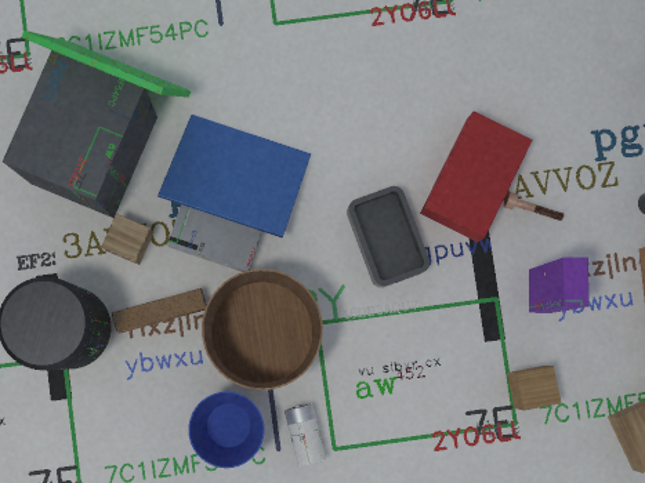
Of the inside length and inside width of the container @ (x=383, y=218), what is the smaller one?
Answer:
1.7 inches.
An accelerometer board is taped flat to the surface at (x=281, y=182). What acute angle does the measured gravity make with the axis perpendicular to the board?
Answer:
20 degrees.
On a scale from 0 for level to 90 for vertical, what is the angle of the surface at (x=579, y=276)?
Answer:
0 degrees.
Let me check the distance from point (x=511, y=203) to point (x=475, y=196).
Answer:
1.6 inches.
